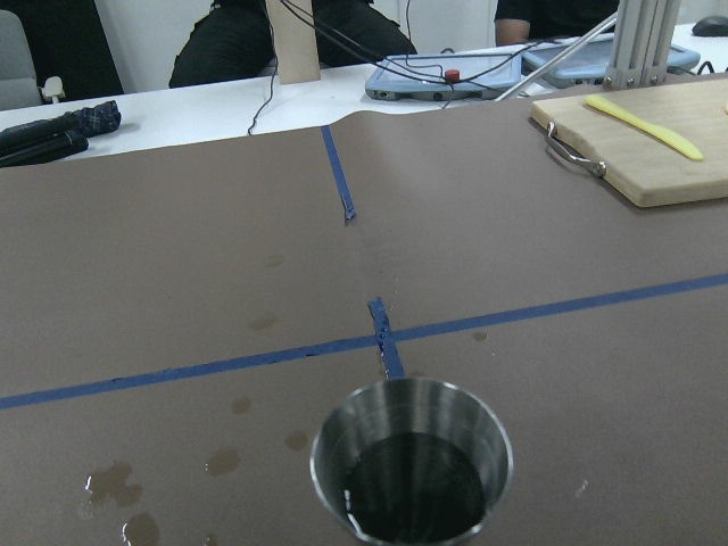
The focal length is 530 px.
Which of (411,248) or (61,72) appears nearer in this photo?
(411,248)

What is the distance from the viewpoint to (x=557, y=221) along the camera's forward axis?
0.425 meters

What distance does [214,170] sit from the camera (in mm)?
569

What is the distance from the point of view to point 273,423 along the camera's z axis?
11.17 inches

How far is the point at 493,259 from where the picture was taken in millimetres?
390

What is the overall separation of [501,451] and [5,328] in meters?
0.376

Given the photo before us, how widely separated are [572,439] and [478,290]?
0.126 meters

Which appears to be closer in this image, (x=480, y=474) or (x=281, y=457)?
(x=480, y=474)

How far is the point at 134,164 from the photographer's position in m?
0.600

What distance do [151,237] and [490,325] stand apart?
0.301 m

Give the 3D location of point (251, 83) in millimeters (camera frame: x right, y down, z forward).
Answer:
(-261, -445, 1225)

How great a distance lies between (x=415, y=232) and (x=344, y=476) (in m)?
0.302

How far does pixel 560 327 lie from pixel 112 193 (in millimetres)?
449

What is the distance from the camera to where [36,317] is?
0.379 metres

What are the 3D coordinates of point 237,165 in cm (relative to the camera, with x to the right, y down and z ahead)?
(-13.8, -12.0, 57.2)

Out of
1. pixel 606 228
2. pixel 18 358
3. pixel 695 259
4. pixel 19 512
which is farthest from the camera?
pixel 606 228

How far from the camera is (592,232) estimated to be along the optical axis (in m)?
0.408

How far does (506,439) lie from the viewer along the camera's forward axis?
12.8 cm

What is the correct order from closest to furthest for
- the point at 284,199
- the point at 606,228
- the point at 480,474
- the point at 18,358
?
the point at 480,474 < the point at 18,358 < the point at 606,228 < the point at 284,199

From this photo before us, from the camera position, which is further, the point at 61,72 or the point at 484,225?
the point at 61,72

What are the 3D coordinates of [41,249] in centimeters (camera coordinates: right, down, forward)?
(-28.2, -2.3, 46.0)

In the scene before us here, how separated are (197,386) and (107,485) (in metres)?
0.069

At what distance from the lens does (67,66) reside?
2081 mm
